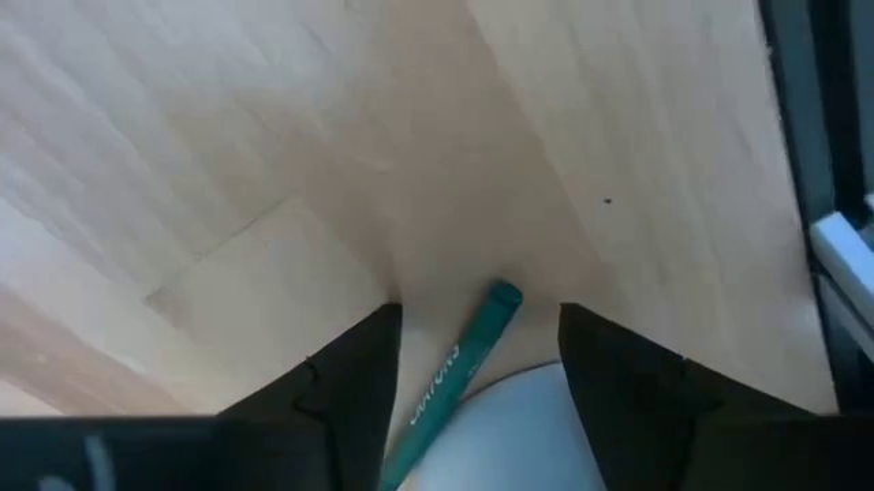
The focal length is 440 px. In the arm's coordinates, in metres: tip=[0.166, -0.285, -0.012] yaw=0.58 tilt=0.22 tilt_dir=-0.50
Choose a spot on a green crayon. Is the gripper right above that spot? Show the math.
Green crayon: pixel (458, 367)
Where the gripper would land: (481, 326)
Gap right in the image ≈ -0.007 m
Gap up in the image ≈ -0.009 m
Image right, in the arm's axes = (cos(yaw), sin(yaw)) = (cos(0.58), sin(0.58)) = (0.836, 0.548)
Image up, in the arm's axes = (-sin(yaw), cos(yaw)) = (-0.548, 0.836)
Move = gap right × image right + gap up × image up = -0.007 × (0.836, 0.548) + (-0.009) × (-0.548, 0.836) = (-0.001, -0.011) m
Goal = tip + move = (0.166, -0.285) + (-0.001, -0.011) = (0.165, -0.296) m
Distance to move = √((-0.001)² + (-0.011)²) = 0.011 m
Lined up (within 0.02 m)? 0.011 < 0.02, so yes
